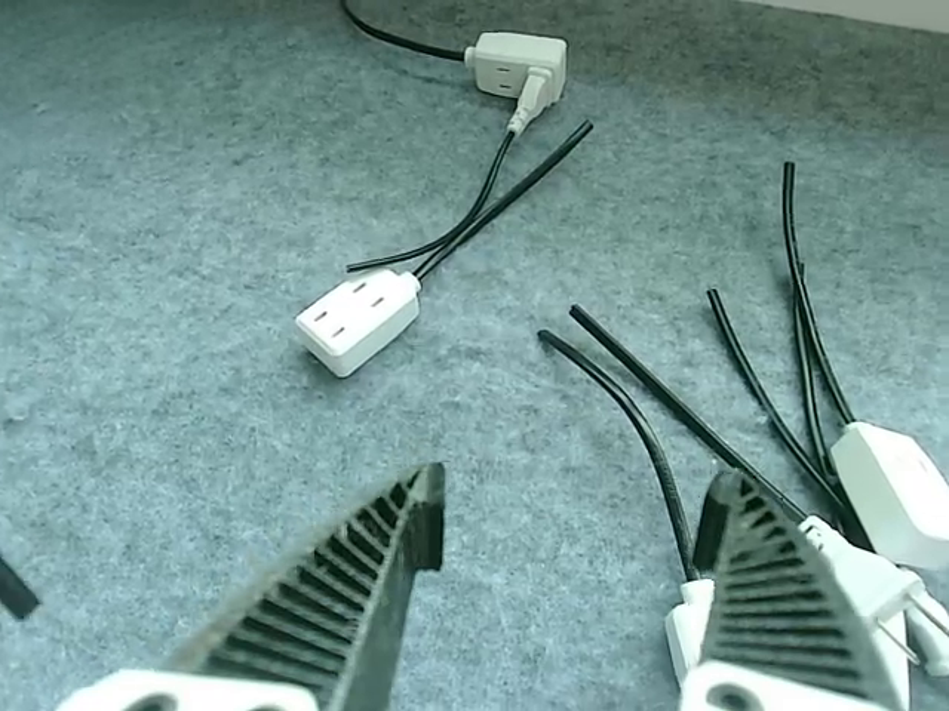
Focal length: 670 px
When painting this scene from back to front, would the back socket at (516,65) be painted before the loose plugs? yes
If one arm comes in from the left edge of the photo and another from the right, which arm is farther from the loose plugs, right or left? left
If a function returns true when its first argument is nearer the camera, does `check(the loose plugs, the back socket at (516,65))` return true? yes
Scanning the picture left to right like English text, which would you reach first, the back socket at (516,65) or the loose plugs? the back socket
